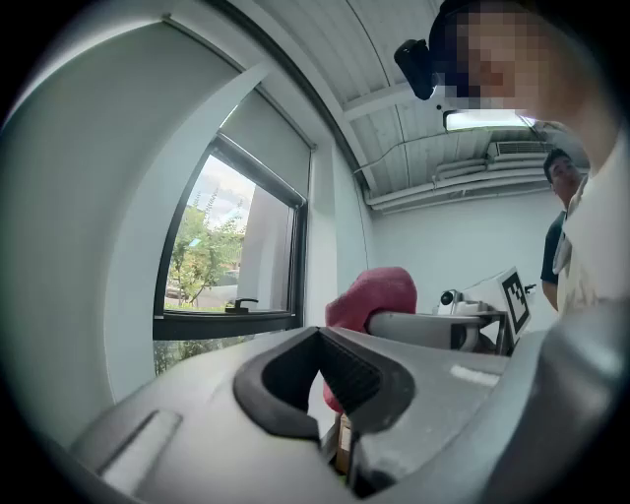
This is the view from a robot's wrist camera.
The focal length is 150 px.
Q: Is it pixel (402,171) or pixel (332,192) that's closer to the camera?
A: pixel (332,192)
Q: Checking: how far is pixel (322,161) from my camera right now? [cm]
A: 113.9cm
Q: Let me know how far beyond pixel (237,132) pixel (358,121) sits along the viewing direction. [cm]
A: 62.3cm
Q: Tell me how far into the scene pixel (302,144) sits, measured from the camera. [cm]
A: 114.9cm
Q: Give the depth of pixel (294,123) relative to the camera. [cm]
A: 100.9cm
